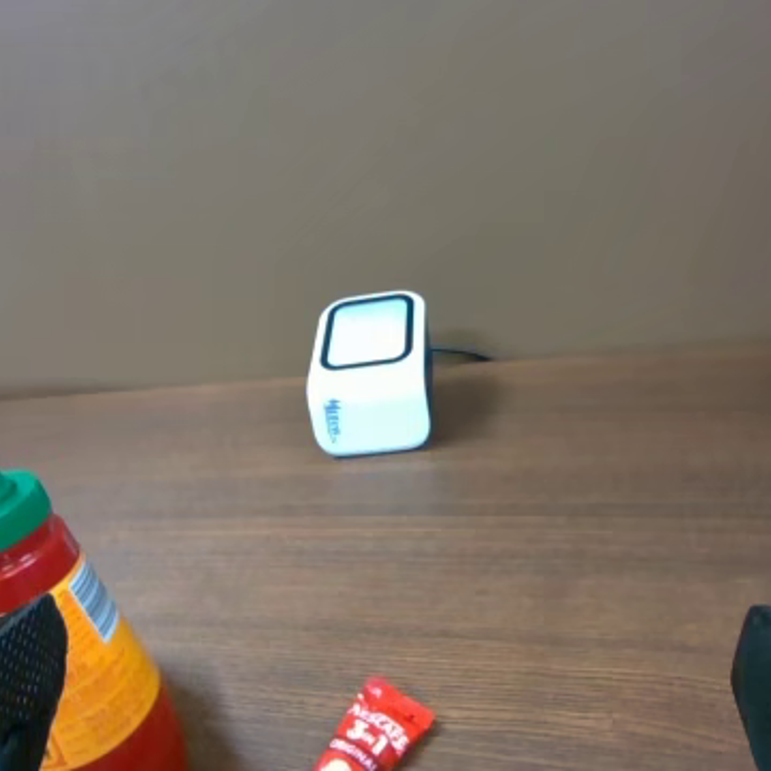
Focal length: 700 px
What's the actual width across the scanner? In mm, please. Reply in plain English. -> Around 93 mm, I'd say.
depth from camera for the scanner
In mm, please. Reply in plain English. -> Around 509 mm.
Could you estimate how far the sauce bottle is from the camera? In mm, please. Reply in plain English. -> Looks like 256 mm.
